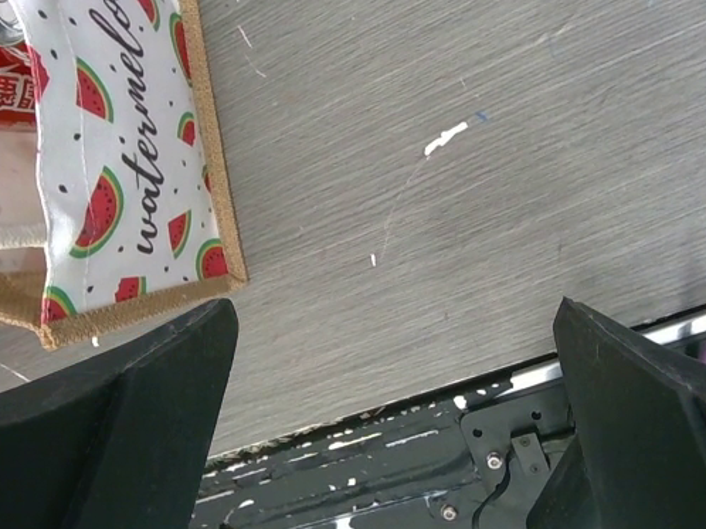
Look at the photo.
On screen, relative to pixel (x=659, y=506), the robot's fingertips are higher.
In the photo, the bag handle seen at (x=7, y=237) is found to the left of the gripper.
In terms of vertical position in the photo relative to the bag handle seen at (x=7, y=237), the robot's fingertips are further down.
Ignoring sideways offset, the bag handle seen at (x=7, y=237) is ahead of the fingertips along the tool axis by 2.6 inches.
